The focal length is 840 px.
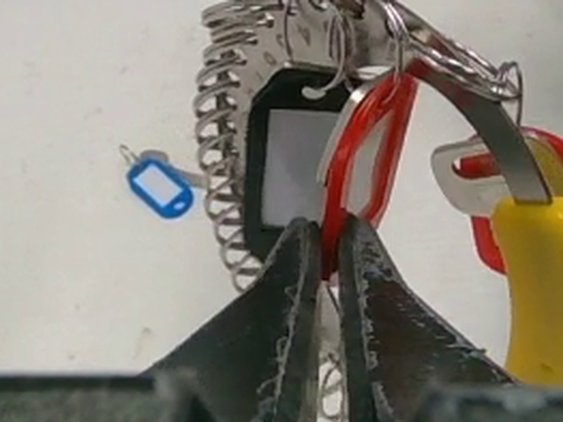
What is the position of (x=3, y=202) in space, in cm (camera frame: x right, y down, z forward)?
(-16.4, -0.6, 51.0)

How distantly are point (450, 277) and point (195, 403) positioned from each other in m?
0.373

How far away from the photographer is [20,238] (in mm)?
489

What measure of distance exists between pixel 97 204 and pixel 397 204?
174 millimetres

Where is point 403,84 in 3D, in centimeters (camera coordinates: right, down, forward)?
(2.1, -2.2, 14.1)

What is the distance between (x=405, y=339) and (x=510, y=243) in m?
0.058

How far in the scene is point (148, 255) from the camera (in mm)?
457

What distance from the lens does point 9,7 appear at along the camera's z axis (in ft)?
2.082

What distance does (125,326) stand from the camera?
43.4cm

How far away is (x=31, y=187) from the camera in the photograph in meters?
0.511

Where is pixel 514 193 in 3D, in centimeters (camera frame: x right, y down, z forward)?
(4.0, -0.3, 14.0)

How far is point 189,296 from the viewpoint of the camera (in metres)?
0.434

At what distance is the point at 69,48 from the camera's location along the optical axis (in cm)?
58.6

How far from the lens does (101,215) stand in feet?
1.586

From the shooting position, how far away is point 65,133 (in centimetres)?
53.3
